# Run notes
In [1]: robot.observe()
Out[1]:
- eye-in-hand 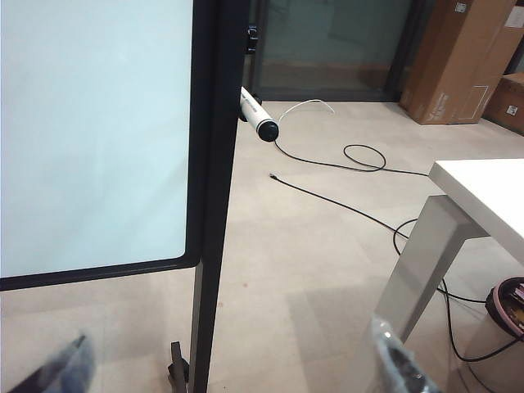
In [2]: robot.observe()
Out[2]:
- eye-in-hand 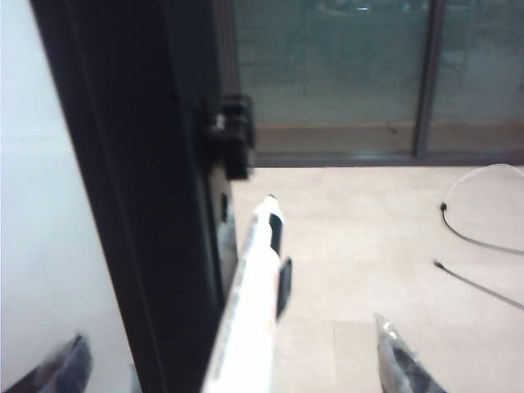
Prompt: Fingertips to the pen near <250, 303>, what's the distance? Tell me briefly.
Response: Around 0.012 m to the pen near <250, 303>.

